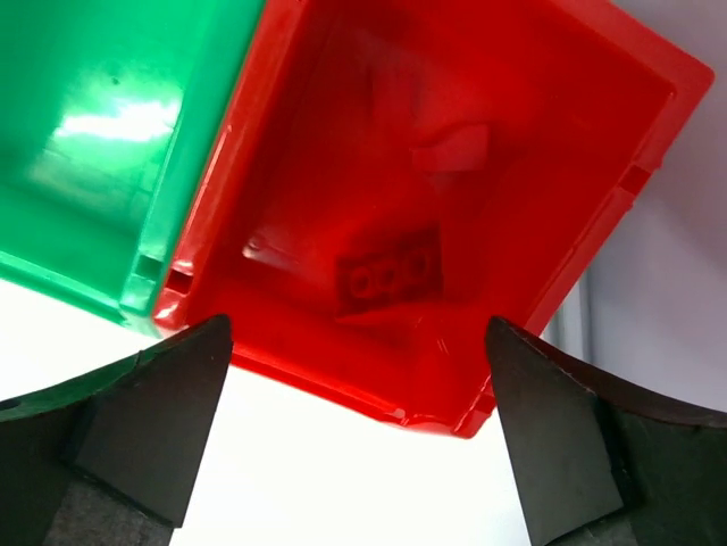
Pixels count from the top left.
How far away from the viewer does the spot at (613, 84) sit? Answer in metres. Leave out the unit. 0.137
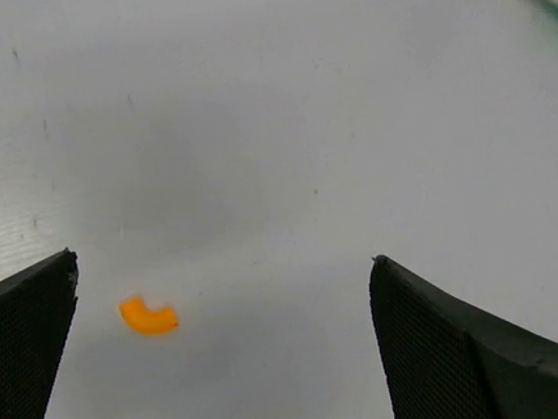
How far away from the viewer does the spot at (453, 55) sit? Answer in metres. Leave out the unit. 0.503
